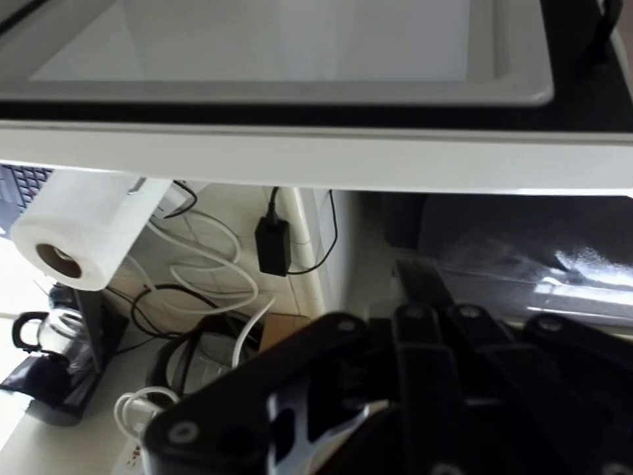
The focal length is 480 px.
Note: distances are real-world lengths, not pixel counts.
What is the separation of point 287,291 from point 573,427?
859mm

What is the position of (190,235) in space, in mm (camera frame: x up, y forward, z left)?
(3, 870, 225)

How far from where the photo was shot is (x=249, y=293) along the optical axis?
953 millimetres

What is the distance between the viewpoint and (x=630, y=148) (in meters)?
0.19

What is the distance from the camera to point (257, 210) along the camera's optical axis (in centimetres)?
78.5

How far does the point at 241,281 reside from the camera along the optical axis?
0.93 m

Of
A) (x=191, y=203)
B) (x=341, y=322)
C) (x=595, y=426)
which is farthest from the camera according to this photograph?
(x=191, y=203)

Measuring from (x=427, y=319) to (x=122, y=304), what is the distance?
1.09 metres

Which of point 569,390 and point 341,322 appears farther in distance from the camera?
point 341,322

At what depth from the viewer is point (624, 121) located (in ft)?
0.65

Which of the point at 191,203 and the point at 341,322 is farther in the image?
the point at 191,203

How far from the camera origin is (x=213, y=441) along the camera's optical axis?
0.08 m

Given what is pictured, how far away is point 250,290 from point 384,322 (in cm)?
83.2

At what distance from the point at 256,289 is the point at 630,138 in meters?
0.79

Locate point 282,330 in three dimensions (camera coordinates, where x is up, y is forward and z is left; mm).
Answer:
(-187, 968, 68)

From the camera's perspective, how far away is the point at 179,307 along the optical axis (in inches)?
41.14

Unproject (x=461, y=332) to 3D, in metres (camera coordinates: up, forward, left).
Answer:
(-0.023, 0.117, -0.035)

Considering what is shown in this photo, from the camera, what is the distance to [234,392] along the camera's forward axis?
0.10 meters

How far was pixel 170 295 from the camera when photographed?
102.2 cm

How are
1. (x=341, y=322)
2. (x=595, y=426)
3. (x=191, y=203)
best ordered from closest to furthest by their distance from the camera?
1. (x=595, y=426)
2. (x=341, y=322)
3. (x=191, y=203)

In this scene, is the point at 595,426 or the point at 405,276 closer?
the point at 595,426

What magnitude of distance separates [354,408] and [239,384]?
0.124 feet
